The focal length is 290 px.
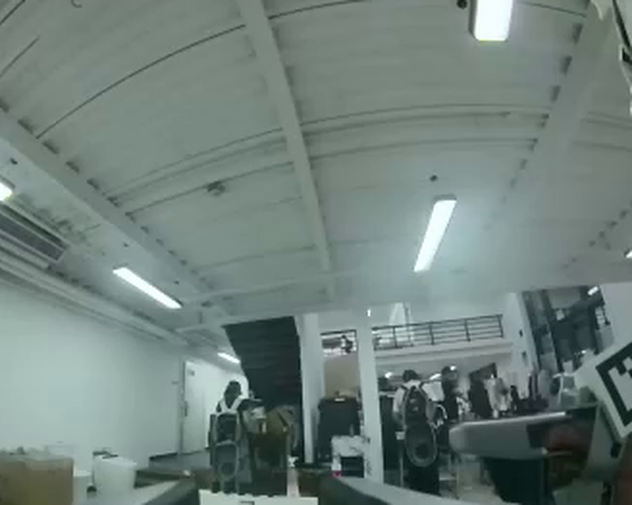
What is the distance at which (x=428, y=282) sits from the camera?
434.1 cm

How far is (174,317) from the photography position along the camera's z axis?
4.515 meters

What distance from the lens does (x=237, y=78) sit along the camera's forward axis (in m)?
1.695

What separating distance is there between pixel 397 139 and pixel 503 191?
128.9 centimetres

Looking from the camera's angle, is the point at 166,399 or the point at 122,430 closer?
the point at 122,430

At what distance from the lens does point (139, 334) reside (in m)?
4.170

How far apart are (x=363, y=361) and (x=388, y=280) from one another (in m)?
1.214

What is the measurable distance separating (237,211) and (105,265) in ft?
5.850

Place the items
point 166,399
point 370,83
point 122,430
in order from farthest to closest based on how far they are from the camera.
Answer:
1. point 166,399
2. point 122,430
3. point 370,83

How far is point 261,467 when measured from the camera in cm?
323.8

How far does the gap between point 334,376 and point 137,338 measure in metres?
3.722

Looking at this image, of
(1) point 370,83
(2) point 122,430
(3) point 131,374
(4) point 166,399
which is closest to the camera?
(1) point 370,83

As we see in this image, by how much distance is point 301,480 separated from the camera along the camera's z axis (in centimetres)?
308.0

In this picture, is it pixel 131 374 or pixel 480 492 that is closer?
pixel 480 492

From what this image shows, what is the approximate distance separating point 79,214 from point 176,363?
3.792 metres

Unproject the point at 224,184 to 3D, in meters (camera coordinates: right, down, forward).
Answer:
(-0.742, -0.593, 2.412)

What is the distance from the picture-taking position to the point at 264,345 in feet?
16.266

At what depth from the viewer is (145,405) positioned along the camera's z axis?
3853 mm

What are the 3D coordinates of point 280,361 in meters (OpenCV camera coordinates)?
(-0.607, 1.908, 4.851)

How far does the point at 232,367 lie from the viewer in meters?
6.700

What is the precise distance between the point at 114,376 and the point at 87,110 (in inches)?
144.54

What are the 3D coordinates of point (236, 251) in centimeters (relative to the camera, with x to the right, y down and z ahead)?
(-90.4, -3.2, 328.6)
